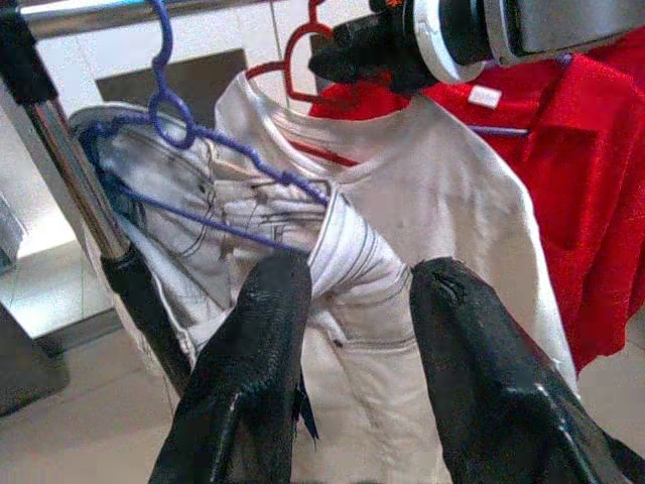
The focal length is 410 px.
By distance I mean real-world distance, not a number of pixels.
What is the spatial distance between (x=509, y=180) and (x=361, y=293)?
0.124 meters

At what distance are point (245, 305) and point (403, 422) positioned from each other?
0.994 feet

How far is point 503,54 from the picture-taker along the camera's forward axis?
20.9 centimetres

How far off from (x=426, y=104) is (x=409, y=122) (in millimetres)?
20

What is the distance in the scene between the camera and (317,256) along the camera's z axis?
233 millimetres

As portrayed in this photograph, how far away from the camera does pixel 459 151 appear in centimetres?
28.9

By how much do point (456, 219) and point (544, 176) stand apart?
0.569 ft

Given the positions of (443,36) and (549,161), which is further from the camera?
(549,161)

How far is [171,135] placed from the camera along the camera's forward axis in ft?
1.049

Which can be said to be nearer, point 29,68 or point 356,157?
point 29,68

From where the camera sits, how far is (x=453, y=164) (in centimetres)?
29.6

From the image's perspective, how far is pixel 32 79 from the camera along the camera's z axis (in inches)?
8.74

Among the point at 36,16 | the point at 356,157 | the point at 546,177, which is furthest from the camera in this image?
the point at 546,177

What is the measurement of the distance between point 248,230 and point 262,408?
253 mm

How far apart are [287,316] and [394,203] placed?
0.893 feet

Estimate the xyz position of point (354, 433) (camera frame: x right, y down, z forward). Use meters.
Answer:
(0.024, 0.174, 0.370)

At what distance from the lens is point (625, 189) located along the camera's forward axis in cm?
40.8

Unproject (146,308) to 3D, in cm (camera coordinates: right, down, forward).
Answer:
(-14.4, 5.3, 32.4)

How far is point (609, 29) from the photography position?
18.8 centimetres

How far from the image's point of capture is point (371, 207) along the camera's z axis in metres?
0.345

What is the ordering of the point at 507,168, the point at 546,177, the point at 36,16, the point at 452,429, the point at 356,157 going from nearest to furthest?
the point at 452,429 < the point at 36,16 < the point at 507,168 < the point at 356,157 < the point at 546,177

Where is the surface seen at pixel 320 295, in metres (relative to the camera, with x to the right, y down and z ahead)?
(-0.004, 0.037, 0.274)

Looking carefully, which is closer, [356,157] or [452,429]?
[452,429]
